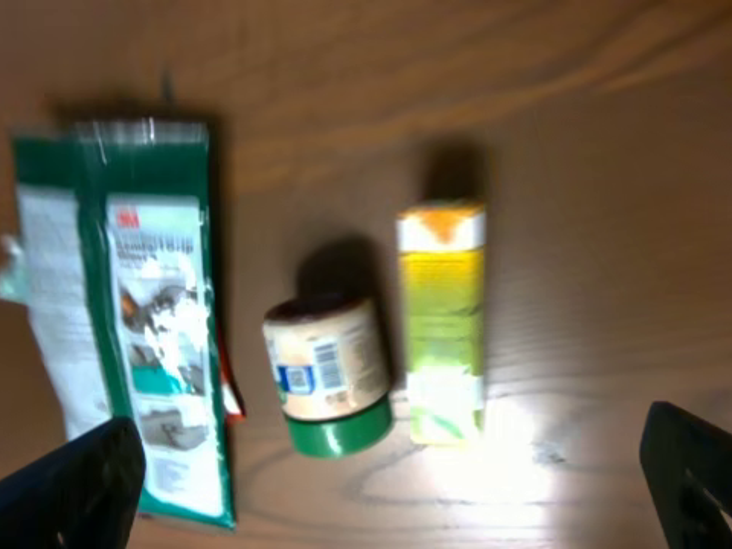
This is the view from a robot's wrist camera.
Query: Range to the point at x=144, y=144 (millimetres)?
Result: 305 mm
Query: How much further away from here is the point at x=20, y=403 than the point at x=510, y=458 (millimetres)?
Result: 105 mm
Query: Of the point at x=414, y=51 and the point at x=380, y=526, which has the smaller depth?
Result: the point at x=414, y=51
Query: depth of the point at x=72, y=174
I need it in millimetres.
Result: 316 mm
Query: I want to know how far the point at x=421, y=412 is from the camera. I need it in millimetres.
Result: 273 mm
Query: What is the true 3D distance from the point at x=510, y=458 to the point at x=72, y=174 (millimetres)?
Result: 336 mm
